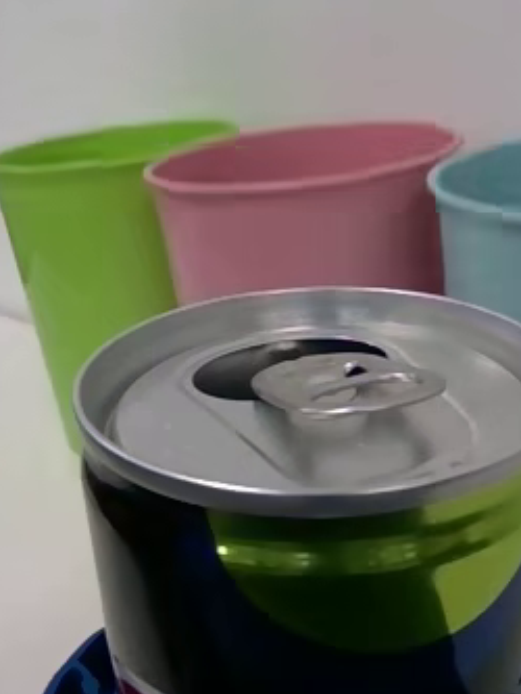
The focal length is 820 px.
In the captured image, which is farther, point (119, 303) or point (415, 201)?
point (119, 303)

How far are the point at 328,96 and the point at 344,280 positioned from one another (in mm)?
197

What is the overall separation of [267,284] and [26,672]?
0.754 feet

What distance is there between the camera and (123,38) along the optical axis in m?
0.629

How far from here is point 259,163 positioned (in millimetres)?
496

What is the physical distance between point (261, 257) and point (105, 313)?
162 mm

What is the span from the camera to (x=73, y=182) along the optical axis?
47.2 cm

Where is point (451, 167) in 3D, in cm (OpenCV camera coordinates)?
(8.1, -7.6, 34.4)

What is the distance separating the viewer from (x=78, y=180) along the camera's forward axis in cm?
47.1

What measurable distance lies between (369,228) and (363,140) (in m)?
0.140

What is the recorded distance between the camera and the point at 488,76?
0.441m

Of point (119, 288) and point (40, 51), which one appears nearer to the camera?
point (119, 288)

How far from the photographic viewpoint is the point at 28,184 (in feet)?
1.578

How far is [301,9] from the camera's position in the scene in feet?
1.671

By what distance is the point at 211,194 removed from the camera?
36.6 cm

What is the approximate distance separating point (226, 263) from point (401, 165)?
3.58 inches

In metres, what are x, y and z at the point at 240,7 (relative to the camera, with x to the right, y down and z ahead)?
(-0.013, -0.224, 0.541)

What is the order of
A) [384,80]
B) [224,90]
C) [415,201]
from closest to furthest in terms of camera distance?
[415,201] < [384,80] < [224,90]

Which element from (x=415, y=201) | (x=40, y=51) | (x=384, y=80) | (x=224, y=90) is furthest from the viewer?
(x=40, y=51)

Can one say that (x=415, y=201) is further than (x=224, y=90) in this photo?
No

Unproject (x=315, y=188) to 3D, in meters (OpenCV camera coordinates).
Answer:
(0.024, -0.068, 0.350)

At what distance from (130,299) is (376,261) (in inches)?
7.10

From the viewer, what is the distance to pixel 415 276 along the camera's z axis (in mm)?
379
